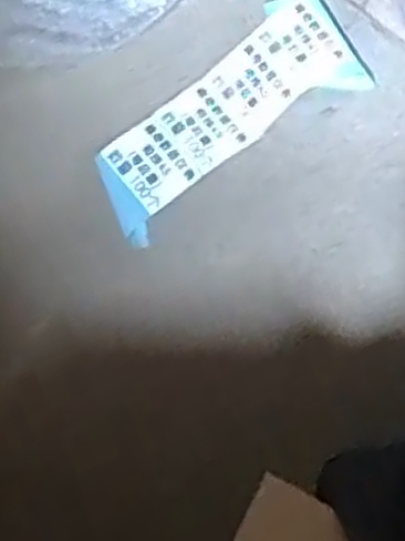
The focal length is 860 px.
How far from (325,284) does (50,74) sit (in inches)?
13.25

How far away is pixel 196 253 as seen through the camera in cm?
78.4

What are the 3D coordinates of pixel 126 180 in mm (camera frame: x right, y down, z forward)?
(-69, -83, 785)

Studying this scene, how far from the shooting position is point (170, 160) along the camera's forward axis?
78.9cm

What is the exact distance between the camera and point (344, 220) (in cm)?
77.9

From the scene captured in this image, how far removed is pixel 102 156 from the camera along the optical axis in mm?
791

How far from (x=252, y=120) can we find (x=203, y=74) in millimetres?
82

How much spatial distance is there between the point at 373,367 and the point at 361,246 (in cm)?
13.1

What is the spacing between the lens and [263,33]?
79.3 centimetres

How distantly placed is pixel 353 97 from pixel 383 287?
7.14 inches

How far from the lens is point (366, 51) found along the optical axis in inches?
31.71

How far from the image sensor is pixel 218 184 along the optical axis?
31.18 inches

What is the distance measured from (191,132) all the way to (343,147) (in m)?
0.142

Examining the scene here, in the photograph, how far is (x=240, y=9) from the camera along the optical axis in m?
0.826

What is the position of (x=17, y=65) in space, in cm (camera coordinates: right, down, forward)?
(-18.0, -19.9, 83.1)

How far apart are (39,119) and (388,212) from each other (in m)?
0.349

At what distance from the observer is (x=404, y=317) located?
2.490 feet

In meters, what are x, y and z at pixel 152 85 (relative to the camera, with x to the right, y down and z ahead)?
(-0.050, -0.183, 0.841)
